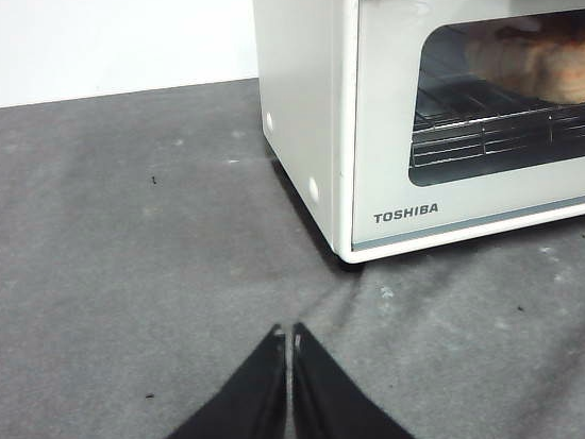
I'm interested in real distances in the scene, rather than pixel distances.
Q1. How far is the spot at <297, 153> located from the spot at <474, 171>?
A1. 11.7 centimeters

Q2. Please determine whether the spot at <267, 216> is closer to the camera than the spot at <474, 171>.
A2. no

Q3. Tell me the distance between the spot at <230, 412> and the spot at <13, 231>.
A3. 37.3 centimeters

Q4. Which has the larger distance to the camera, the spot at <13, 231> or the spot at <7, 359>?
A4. the spot at <13, 231>

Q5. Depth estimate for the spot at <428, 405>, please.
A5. 23.8 centimeters

